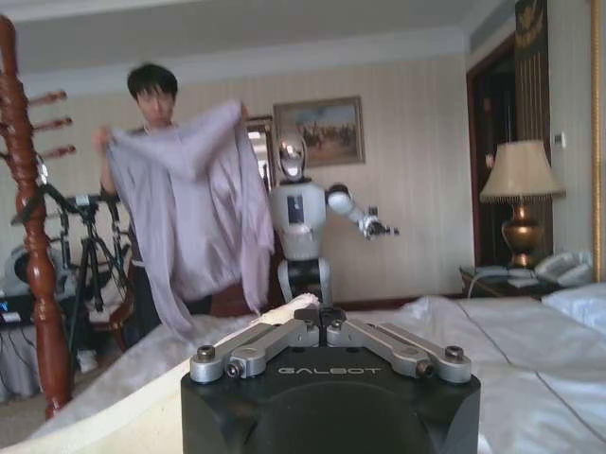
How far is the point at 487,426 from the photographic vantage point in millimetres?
740

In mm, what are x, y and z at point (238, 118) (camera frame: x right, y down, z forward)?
(-211, -387, 1291)

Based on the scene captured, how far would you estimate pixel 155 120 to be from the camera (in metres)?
1.515

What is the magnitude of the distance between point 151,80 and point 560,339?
5.484ft

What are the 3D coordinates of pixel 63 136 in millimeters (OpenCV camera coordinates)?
(-2316, -920, 3626)

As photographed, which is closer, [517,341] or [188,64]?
[517,341]

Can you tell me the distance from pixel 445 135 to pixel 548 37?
50.60 inches

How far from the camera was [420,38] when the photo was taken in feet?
10.960

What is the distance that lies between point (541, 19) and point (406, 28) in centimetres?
131.0

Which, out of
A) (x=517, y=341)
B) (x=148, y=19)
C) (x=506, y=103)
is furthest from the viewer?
(x=506, y=103)

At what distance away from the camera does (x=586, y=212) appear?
194.3cm

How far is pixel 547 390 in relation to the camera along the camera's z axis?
786 mm

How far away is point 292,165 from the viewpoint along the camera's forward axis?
5.695 ft

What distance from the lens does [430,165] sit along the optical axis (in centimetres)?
343.7

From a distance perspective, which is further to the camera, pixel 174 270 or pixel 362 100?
pixel 362 100

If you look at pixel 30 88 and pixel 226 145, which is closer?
pixel 226 145

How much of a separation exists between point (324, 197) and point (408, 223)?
1.911 meters

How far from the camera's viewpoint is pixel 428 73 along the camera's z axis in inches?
132.39

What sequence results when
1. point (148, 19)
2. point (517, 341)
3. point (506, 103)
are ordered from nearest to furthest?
point (517, 341), point (148, 19), point (506, 103)

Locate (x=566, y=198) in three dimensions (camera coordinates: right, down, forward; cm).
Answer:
(153.2, -18.1, 210.2)

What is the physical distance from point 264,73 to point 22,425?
10.409 ft

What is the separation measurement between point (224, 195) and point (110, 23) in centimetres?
221.4

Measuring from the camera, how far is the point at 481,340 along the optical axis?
1088 millimetres
